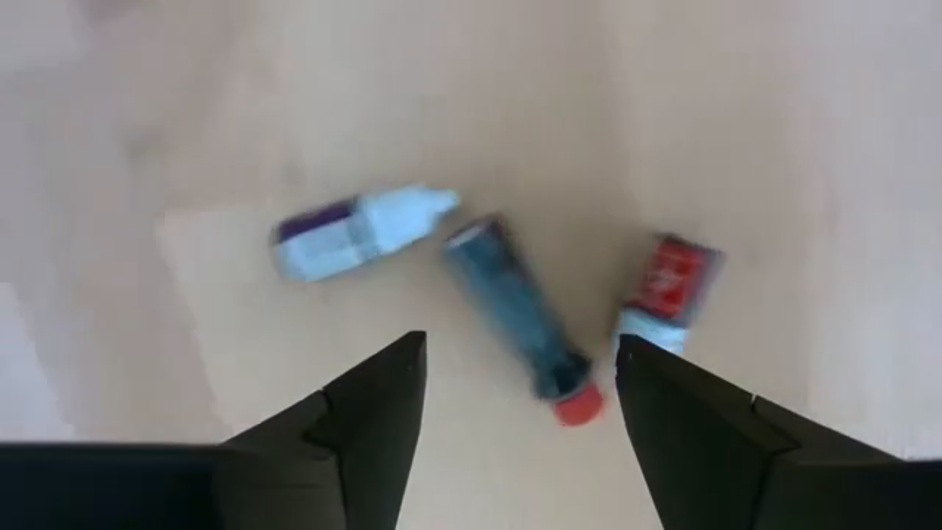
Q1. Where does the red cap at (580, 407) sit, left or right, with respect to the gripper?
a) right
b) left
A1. a

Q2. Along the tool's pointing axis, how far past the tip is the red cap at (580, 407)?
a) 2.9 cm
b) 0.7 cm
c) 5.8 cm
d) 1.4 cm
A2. a

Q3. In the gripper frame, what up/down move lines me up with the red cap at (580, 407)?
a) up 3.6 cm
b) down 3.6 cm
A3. b

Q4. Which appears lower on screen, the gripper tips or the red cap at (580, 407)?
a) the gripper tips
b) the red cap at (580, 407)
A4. b

